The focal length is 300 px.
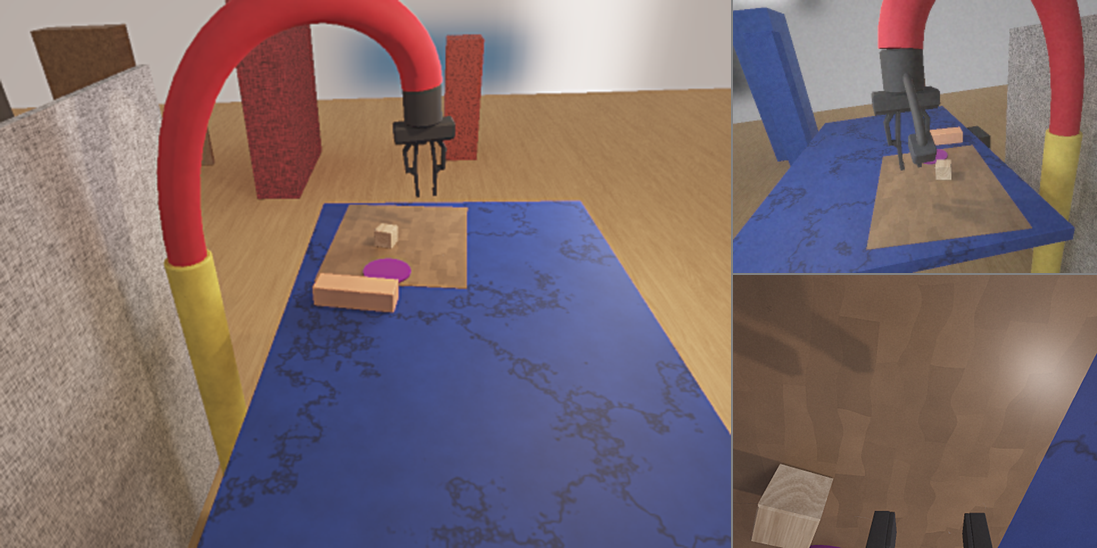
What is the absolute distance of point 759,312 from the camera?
14.6cm

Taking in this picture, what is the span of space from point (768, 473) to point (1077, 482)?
0.216m

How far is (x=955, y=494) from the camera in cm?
21.5

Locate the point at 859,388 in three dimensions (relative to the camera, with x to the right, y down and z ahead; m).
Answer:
(-0.031, -0.013, 0.168)

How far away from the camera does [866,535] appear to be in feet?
0.787

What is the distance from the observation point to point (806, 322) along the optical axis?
14.9 centimetres

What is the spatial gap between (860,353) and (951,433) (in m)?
0.074

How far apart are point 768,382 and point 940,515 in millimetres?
152

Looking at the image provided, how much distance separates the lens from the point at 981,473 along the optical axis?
20.4 cm

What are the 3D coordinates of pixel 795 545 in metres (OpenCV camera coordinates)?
(-0.074, 0.084, 0.188)

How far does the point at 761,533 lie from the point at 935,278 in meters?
0.175

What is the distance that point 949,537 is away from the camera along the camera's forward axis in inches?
9.54

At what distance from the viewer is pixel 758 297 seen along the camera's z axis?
142 mm

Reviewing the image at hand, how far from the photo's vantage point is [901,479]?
20.7cm

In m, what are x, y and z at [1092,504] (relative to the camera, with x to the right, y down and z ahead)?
(0.137, 0.072, 0.224)

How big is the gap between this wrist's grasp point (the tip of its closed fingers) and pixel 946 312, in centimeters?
9.7

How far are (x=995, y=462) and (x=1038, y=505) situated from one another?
61 millimetres

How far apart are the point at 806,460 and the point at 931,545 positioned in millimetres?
127

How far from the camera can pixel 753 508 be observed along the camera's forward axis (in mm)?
221
